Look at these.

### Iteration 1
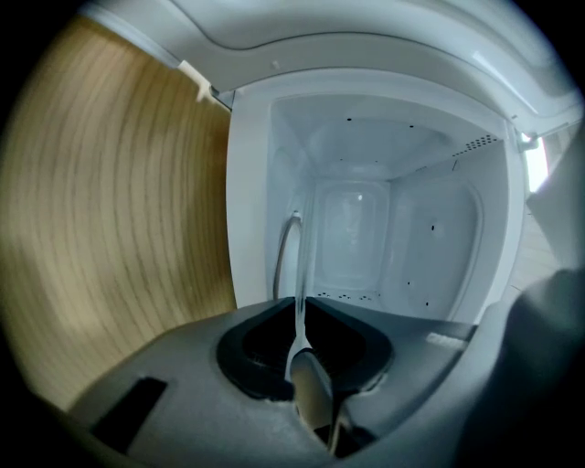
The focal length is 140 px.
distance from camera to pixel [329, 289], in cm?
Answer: 32.3

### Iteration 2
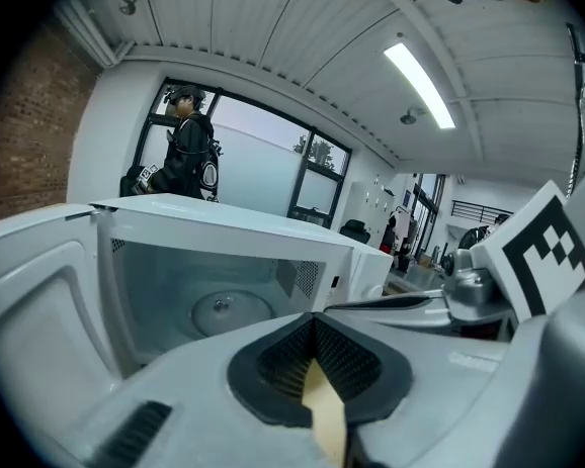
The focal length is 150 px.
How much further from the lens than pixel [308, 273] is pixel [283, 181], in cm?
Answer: 223.1
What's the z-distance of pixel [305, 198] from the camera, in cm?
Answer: 269.0
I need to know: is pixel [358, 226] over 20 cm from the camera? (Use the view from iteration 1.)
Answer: yes
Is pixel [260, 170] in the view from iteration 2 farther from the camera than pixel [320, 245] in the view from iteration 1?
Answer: yes
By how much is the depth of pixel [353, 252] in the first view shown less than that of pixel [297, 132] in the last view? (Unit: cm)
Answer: 206.1
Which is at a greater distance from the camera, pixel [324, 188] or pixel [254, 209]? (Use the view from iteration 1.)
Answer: pixel [324, 188]
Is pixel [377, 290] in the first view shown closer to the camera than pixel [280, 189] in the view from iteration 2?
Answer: yes
